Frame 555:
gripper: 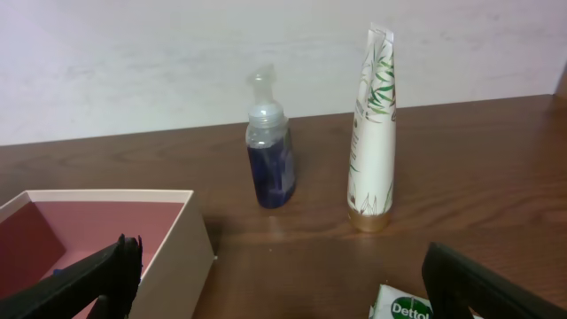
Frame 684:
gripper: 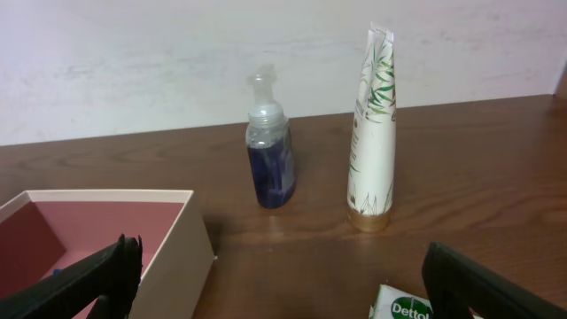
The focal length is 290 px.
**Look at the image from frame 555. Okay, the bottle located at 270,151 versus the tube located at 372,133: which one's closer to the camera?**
the tube

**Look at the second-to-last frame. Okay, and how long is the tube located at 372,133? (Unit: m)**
0.207 metres

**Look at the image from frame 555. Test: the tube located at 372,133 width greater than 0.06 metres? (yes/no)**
no

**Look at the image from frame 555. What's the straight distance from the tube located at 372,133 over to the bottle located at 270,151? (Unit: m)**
0.119 metres

